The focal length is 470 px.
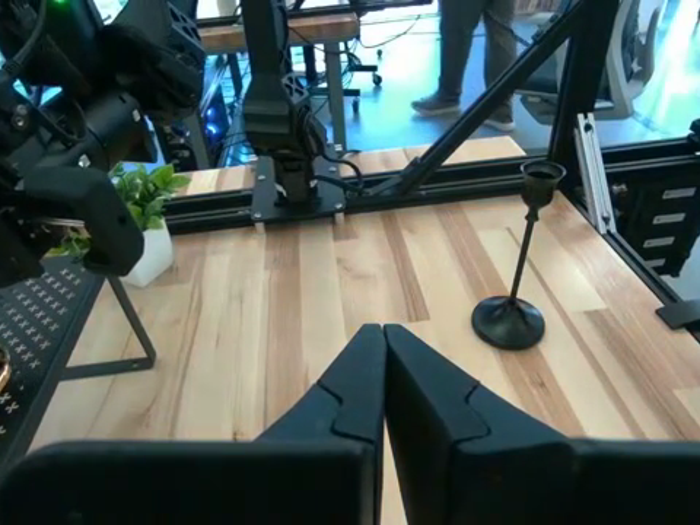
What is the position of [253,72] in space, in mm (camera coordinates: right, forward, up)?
(-113, 546, 220)

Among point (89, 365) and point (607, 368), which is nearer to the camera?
point (607, 368)

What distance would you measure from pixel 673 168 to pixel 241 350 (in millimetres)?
625

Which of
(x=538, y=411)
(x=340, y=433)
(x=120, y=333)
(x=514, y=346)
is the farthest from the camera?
(x=120, y=333)

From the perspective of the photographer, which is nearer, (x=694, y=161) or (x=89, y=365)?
(x=89, y=365)

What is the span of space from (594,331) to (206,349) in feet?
1.270

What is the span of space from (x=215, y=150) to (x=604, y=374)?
6.813ft

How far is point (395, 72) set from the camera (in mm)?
3642

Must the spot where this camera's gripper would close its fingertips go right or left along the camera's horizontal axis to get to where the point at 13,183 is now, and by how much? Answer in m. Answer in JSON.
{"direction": "left", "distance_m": 0.202}

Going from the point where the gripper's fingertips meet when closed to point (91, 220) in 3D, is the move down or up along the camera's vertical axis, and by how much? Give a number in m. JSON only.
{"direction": "up", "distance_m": 0.042}

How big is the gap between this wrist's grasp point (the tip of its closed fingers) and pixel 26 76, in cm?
30.9

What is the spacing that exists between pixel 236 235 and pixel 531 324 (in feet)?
1.288

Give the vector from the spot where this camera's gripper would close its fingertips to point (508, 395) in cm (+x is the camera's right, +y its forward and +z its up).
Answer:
(12.9, 30.1, -9.6)

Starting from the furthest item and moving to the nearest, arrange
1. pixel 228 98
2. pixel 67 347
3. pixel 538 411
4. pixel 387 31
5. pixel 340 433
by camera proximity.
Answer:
1. pixel 387 31
2. pixel 228 98
3. pixel 538 411
4. pixel 67 347
5. pixel 340 433

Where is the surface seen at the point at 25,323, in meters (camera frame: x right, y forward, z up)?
(-0.231, 0.328, -0.043)

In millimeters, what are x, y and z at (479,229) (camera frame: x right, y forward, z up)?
(166, 612, 42)

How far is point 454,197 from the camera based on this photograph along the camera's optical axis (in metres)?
0.666

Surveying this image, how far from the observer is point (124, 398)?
441 millimetres

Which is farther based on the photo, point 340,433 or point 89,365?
point 89,365

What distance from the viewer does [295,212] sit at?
63.7cm

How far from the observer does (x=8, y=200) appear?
260 millimetres

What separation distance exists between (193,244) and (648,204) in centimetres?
64.7

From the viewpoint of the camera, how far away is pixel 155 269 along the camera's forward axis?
1.888 feet

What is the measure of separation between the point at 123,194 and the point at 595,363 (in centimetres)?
50.2

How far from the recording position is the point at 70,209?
9.63 inches

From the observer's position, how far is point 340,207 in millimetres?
638

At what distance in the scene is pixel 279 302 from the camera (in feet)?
1.747
